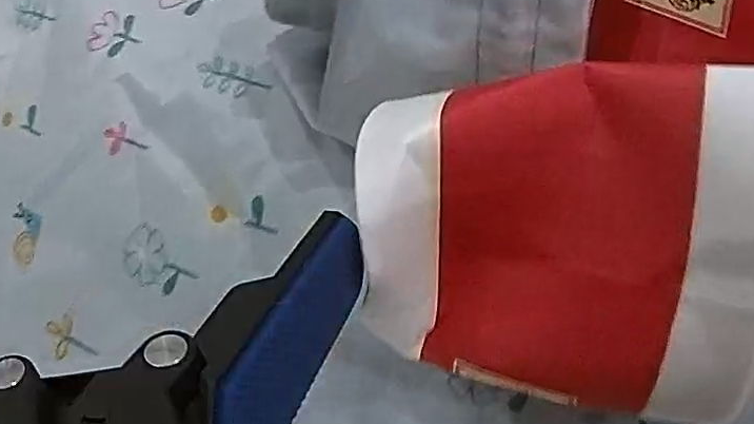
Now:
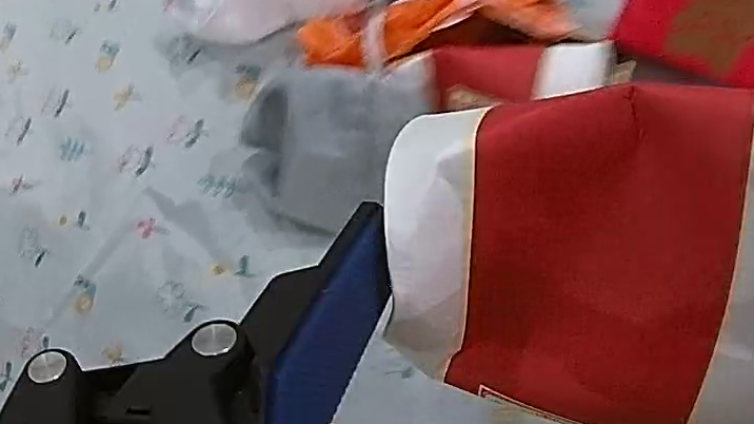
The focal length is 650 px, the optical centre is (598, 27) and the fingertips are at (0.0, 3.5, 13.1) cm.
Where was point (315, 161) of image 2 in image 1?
[392, 52]
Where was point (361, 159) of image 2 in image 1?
[470, 54]
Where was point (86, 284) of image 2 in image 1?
[29, 218]
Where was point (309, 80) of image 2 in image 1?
out of view
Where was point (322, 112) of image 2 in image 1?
out of view
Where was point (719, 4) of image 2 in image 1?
out of view
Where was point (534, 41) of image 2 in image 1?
out of view
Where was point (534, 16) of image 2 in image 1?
out of view
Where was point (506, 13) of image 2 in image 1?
out of view
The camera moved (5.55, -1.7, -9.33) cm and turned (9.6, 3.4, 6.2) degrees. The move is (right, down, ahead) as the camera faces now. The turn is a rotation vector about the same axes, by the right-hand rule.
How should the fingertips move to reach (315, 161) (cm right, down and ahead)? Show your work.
Match in image 1: (392, 52)
Lens distortion: too large to triangulate
Estimated depth ≈ 22.5 cm
Right of the camera ≈ -10.7 cm
Down from the camera ≈ 5.0 cm
Offset = (right, down, depth) − fingertips = (-10.7, 5.0, 22.5) − (0.0, 3.5, 13.1) = (-10.7, 1.5, 9.4) cm
Would closing now pinch that exact spot? no
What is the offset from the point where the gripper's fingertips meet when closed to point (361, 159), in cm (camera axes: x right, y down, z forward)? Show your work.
Match in image 1: (470, 54)
Lens distortion: too large to triangulate
Estimated depth ≈ 22.7 cm
Right of the camera ≈ -8.8 cm
Down from the camera ≈ 4.9 cm
Offset = (right, down, depth) − fingertips = (-8.8, 4.9, 22.7) − (0.0, 3.5, 13.1) = (-8.8, 1.4, 9.6) cm
Would closing now pinch that exact spot? no
